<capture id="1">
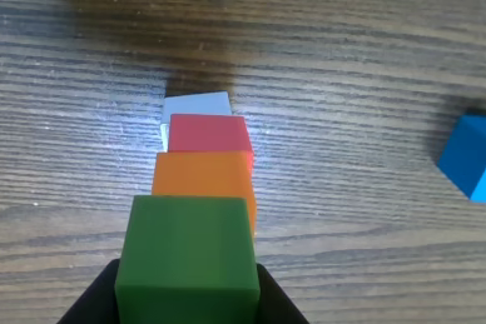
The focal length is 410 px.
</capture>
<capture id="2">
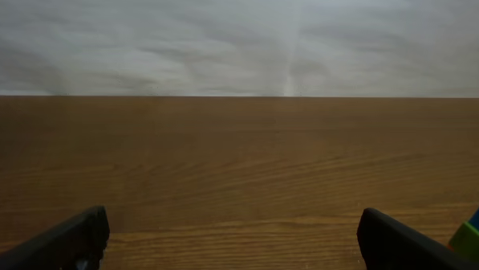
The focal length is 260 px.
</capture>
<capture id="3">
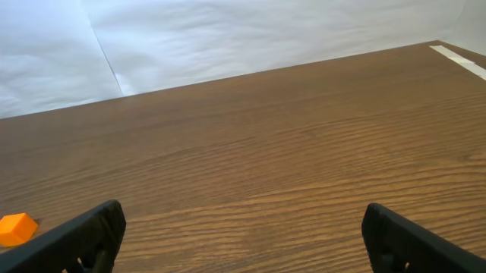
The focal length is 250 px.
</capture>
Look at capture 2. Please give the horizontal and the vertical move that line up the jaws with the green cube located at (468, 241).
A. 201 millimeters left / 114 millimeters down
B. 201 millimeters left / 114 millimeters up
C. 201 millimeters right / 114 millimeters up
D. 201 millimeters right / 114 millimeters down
D
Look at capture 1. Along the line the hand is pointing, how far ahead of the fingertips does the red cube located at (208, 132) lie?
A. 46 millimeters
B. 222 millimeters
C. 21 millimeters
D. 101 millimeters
A
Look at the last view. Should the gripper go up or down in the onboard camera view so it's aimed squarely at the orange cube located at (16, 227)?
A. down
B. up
A
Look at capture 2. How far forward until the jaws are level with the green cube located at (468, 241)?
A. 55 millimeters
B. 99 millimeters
B
